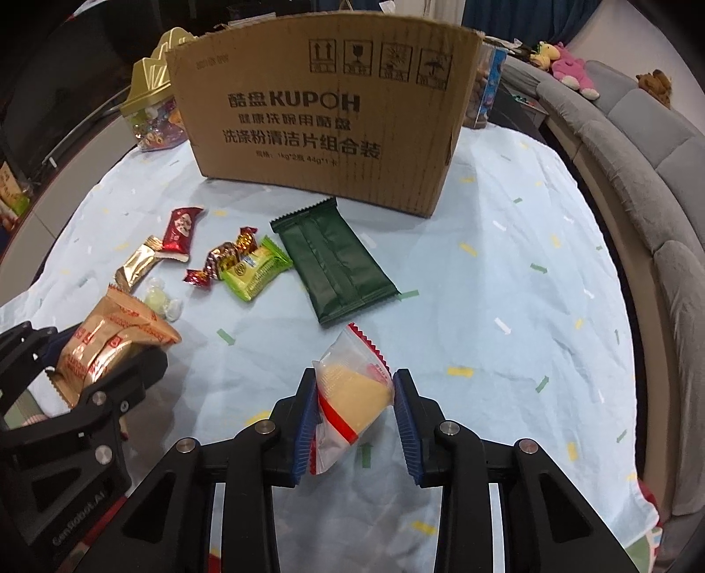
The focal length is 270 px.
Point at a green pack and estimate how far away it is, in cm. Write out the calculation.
Location: (335, 264)
Edges: (299, 276), (362, 244)
Size in the image = √((362 − 299)² + (276 − 244)²) = 71 px
Real size ≈ 4.6 cm
Distance = focal length × real size ÷ size in the image = 270 × 4.6 ÷ 71 = 17.5 cm
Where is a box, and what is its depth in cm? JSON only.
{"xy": [326, 119], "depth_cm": 14.8}
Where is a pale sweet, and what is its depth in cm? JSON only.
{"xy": [161, 302], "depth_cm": 15.5}
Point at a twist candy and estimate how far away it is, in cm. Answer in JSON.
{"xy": [222, 258], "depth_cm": 16.5}
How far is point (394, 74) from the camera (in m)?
0.110
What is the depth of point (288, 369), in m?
0.148
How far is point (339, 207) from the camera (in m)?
0.208
